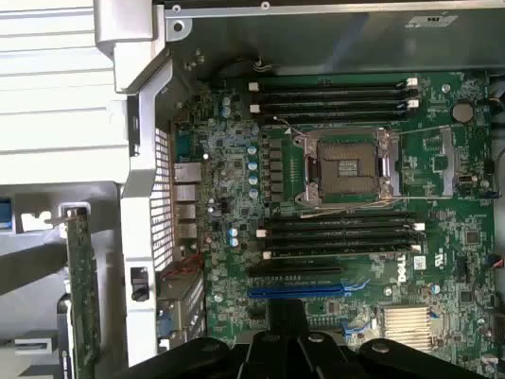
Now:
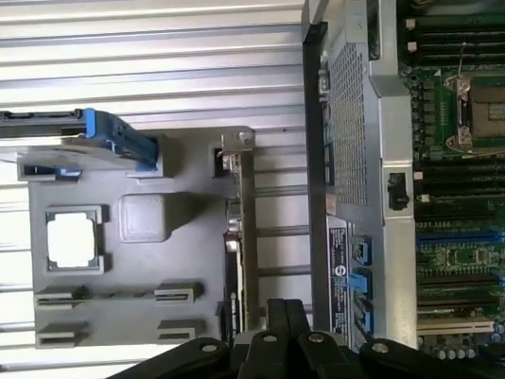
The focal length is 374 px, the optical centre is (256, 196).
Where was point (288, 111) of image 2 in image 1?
hidden
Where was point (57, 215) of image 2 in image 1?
out of view
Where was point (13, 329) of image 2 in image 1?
out of view
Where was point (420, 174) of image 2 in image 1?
[263, 232]
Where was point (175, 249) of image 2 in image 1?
[43, 297]
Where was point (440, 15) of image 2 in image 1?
[290, 75]
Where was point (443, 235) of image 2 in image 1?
[293, 288]
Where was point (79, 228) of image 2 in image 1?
out of view
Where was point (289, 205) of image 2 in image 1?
hidden
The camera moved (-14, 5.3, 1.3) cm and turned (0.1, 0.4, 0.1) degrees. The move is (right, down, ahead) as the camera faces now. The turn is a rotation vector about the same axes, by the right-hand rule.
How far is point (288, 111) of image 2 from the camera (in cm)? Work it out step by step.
In image 1: hidden, so can't triangulate
Depth ≈ 36.4 cm
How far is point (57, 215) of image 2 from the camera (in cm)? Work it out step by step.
In image 1: out of view, so can't triangulate
Depth ≈ 34.3 cm
